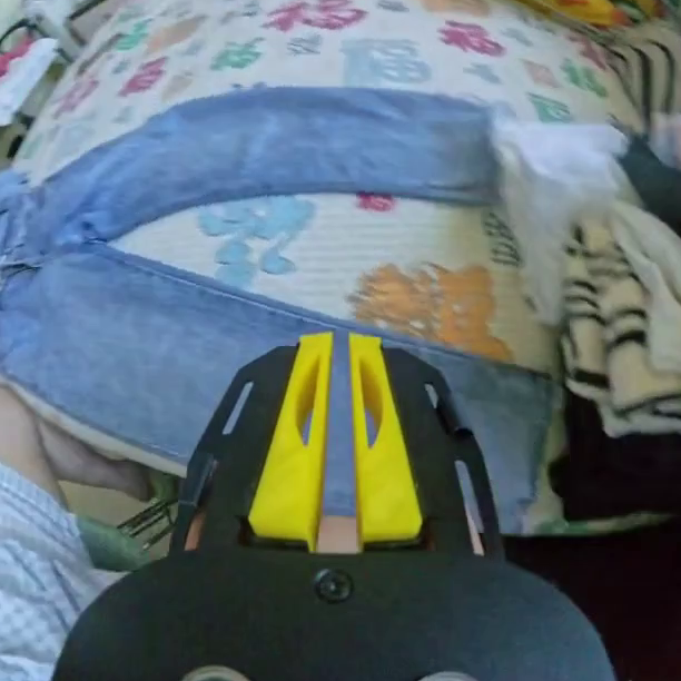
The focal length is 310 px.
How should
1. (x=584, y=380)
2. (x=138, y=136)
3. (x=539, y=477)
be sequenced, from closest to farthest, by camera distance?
1. (x=584, y=380)
2. (x=539, y=477)
3. (x=138, y=136)

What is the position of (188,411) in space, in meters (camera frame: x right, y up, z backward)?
(-0.205, -0.094, -0.385)

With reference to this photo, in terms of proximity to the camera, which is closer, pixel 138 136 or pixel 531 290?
pixel 531 290

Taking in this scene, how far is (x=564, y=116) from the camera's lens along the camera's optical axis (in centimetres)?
40.7

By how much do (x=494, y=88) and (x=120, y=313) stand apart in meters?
0.754

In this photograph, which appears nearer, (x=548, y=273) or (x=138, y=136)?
(x=548, y=273)

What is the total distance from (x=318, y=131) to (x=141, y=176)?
0.315 meters

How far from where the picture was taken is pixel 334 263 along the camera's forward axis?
1.308ft

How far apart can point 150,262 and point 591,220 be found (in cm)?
60.1

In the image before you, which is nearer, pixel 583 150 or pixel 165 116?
pixel 583 150

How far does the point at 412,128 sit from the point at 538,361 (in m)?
0.384

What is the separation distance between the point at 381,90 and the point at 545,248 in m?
0.378

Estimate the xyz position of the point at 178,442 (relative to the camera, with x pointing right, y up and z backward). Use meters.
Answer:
(-0.224, -0.140, -0.385)

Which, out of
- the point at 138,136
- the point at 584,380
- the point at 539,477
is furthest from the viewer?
the point at 138,136

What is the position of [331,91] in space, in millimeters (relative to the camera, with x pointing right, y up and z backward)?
(-16, 418, -430)

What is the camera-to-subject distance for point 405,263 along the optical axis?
38.8cm

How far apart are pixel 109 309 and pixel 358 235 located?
0.408 meters

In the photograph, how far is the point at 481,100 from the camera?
1.363 feet

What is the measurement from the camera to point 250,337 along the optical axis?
389 millimetres

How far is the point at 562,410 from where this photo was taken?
34.8 centimetres

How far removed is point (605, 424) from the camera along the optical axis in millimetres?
235

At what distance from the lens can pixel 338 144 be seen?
1.362ft

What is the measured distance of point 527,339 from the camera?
36.2 centimetres
